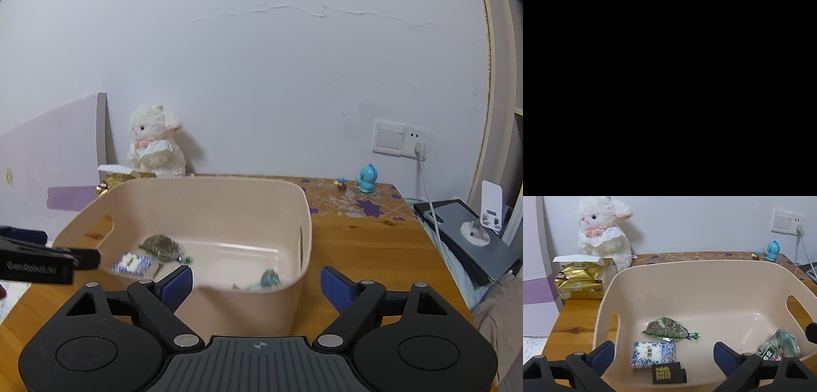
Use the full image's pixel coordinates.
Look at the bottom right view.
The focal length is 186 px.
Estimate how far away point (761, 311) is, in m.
0.340
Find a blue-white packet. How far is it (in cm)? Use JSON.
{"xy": [653, 353], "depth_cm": 26.8}
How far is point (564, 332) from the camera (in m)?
0.337
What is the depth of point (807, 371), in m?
0.067
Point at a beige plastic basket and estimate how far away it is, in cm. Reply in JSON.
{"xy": [714, 276], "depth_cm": 30.8}
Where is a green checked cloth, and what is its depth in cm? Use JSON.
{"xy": [781, 342], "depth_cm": 24.1}
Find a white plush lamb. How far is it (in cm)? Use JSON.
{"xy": [603, 236], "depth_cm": 42.5}
